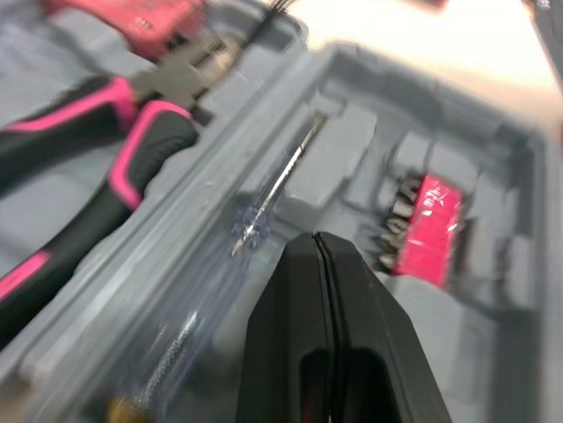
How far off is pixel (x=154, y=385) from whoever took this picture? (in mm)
That's 85 millimeters.
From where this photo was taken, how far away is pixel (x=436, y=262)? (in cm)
Maybe 11.4 centimeters.
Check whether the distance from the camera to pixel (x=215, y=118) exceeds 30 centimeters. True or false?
False
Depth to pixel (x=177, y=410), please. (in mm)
The depth is 84 millimeters.
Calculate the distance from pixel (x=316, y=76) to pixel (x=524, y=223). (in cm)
About 11.1 centimeters, straight-line.
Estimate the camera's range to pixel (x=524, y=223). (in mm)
Its depth is about 143 millimeters.
